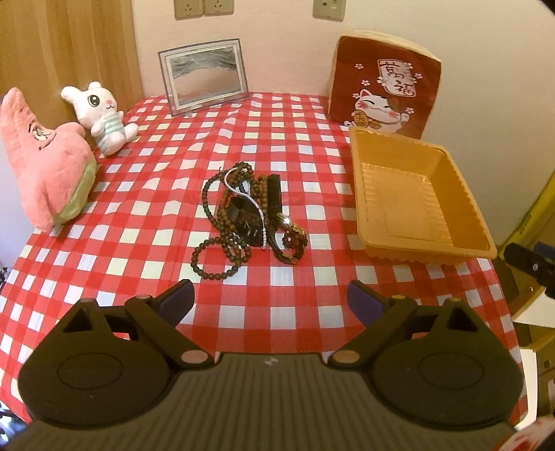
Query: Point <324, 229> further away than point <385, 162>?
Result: No.
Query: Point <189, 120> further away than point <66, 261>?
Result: Yes.
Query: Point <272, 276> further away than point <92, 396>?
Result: Yes.
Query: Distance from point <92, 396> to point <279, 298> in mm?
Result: 258 millimeters.
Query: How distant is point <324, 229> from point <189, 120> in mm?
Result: 435 millimeters.
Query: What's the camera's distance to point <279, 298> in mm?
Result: 285 millimeters.
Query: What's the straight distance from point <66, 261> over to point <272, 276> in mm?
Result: 308 millimeters.
